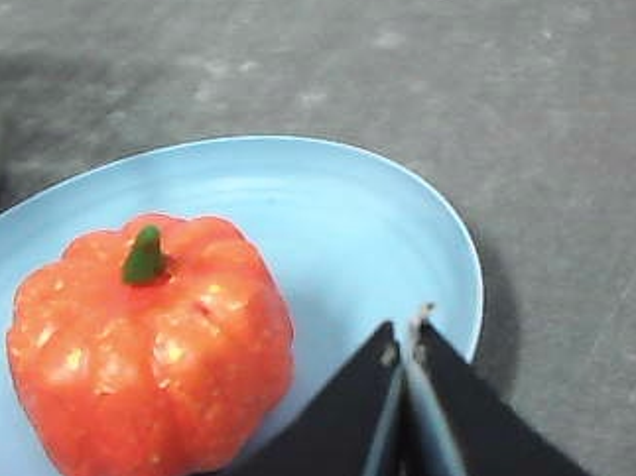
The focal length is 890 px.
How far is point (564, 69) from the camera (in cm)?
42.2
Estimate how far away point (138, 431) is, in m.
0.226
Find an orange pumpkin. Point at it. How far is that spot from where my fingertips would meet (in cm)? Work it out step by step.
Where the fingertips would meet: pixel (404, 343), depth ≈ 13.4 cm
Orange pumpkin: pixel (146, 341), depth ≈ 22.8 cm
Ahead = object depth - fingertip depth = 22.8 - 13.4 = 9.4 cm
Right of the fingertips ≈ -6.6 cm
Down from the fingertips ≈ 1.7 cm
Distance = sqrt(ahead^2 + right^2 + down^2) = sqrt(9.4^2 + (-6.6)^2 + 1.7^2) = 11.6 cm
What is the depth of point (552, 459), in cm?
8.9
